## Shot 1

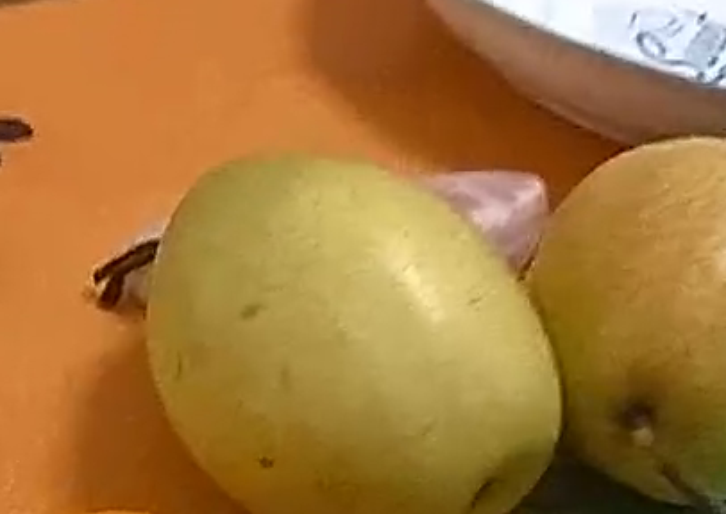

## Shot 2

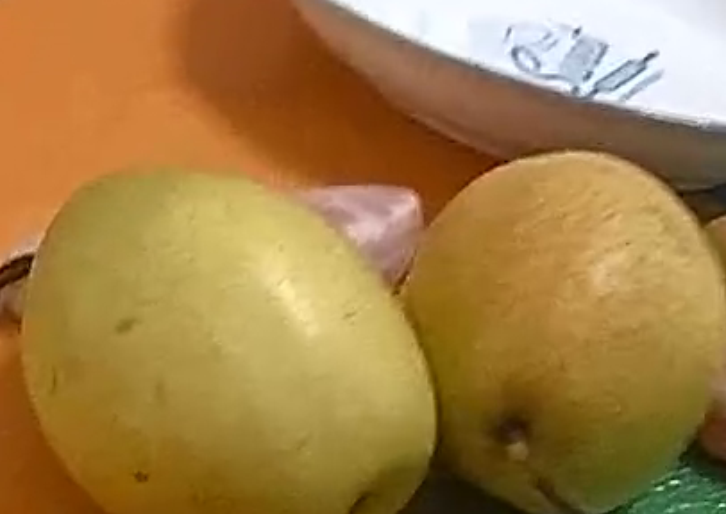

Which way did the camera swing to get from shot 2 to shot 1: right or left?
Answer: Left.
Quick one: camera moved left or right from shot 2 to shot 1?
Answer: Left.
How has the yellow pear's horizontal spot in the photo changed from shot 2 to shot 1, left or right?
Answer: Right.
